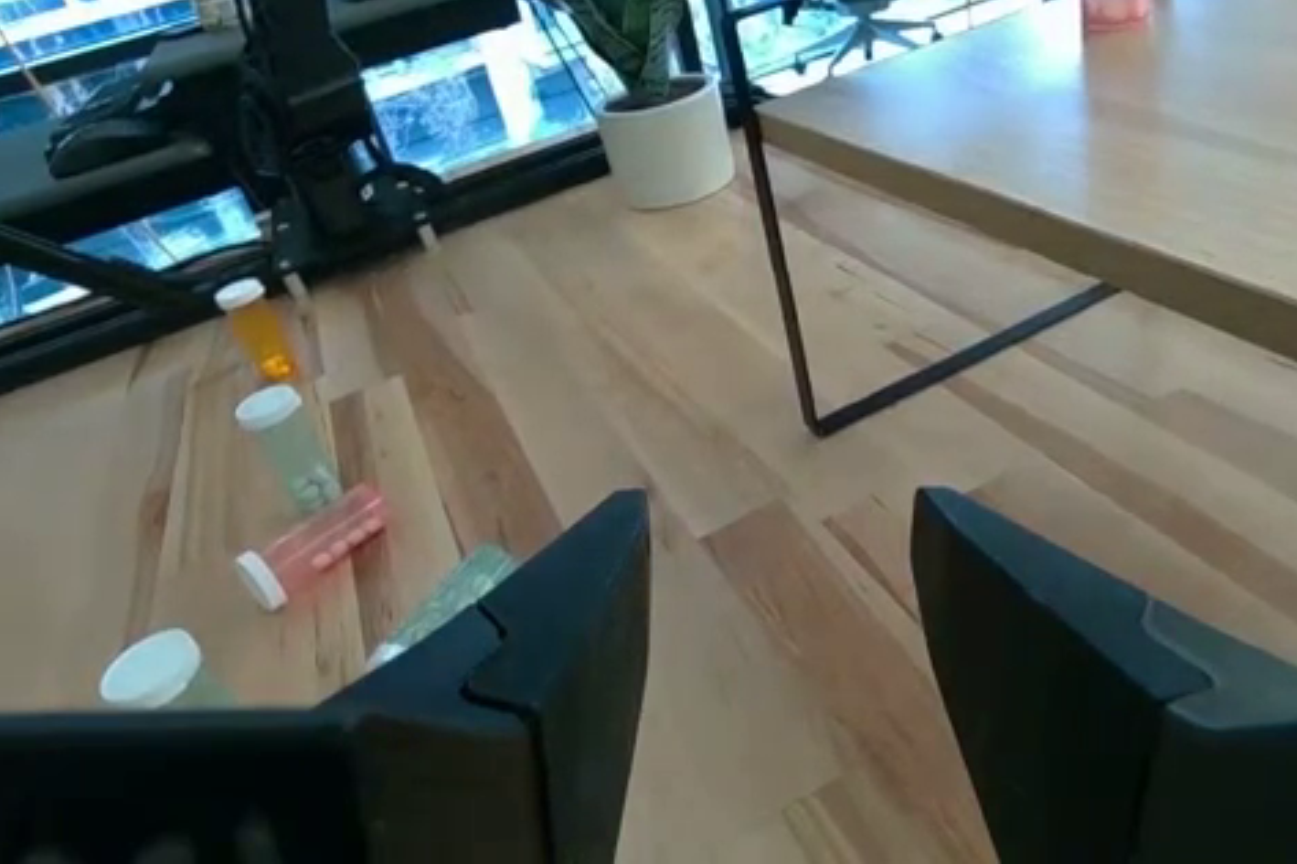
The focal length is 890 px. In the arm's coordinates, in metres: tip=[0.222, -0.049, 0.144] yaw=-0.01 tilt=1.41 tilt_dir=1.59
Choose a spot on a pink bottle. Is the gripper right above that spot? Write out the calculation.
Pink bottle: at (275, 571)
Going straight down, the gripper lands: below the image
Gap right in the image ≈ -0.227 m
Gap up in the image ≈ 0.192 m
Image right, in the arm's axes = (cos(yaw), sin(yaw)) = (cos(-0.01), sin(-0.01)) = (1.000, -0.010)
Image up, in the arm's axes = (-sin(yaw), cos(yaw)) = (0.010, 1.000)
Move = gap right × image right + gap up × image up = -0.227 × (1.000, -0.010) + 0.192 × (0.010, 1.000) = (-0.225, 0.194) m
Goal = tip + move = (0.222, -0.049) + (-0.225, 0.194) = (-0.003, 0.145) m
Distance to move = √((-0.225)² + 0.194²) = 0.297 m
Lined up (within 0.02 m)? 0.297 ≥ 0.02, so no
